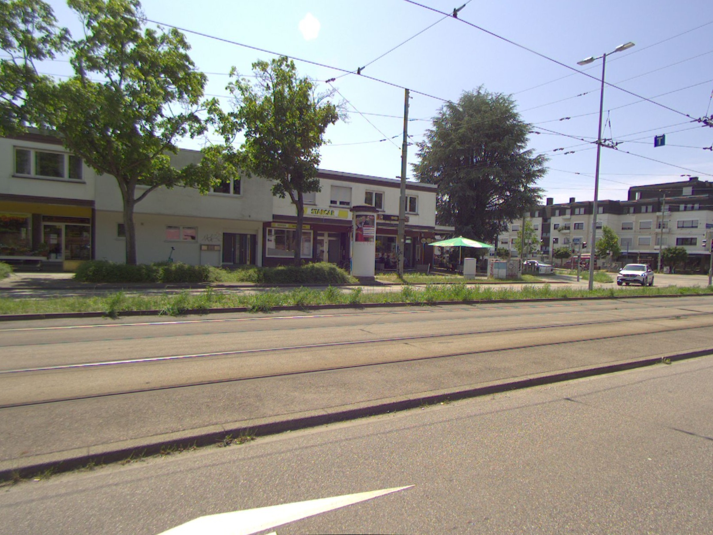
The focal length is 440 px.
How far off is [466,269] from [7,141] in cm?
2729

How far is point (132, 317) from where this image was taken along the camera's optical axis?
29.4 feet

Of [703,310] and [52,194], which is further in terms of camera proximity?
[52,194]

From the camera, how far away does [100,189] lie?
23.9 meters

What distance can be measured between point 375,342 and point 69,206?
2467cm

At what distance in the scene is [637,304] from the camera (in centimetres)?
1521

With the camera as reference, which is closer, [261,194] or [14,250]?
[14,250]

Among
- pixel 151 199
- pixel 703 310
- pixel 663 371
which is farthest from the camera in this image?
pixel 151 199

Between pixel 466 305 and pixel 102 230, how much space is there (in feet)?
73.1

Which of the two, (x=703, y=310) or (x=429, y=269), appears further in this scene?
(x=429, y=269)

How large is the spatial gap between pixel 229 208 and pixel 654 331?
23.6 metres

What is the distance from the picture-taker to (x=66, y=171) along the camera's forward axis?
23.7 m

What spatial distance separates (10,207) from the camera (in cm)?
2367

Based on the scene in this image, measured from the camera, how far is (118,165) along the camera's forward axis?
17944 millimetres

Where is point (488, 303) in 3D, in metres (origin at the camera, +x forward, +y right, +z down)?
(14.09, 4.25, 1.12)

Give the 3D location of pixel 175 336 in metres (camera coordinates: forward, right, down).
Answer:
(7.26, -3.00, 1.10)

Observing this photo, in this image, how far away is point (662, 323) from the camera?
10925 mm

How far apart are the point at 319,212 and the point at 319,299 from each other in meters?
19.6

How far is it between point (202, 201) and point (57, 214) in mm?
7986

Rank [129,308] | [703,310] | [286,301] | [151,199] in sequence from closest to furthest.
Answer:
1. [129,308]
2. [286,301]
3. [703,310]
4. [151,199]

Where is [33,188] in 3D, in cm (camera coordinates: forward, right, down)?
(2256, -1659, -388)

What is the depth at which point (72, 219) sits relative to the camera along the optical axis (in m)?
31.1

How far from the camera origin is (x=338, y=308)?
37.3 ft
